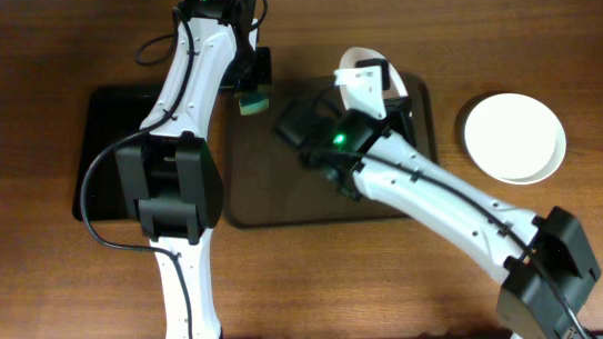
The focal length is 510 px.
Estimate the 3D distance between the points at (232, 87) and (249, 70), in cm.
4.6
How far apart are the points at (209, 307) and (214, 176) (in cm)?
20.4
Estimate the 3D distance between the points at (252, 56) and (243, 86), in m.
0.071
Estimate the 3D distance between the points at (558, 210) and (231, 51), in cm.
43.0
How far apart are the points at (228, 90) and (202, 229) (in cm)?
30.8
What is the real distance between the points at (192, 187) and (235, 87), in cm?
31.1
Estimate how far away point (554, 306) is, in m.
0.449
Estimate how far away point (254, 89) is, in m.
0.839
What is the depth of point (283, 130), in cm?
62.7
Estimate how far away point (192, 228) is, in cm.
56.9
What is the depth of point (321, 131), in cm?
60.4
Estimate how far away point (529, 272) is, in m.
0.429
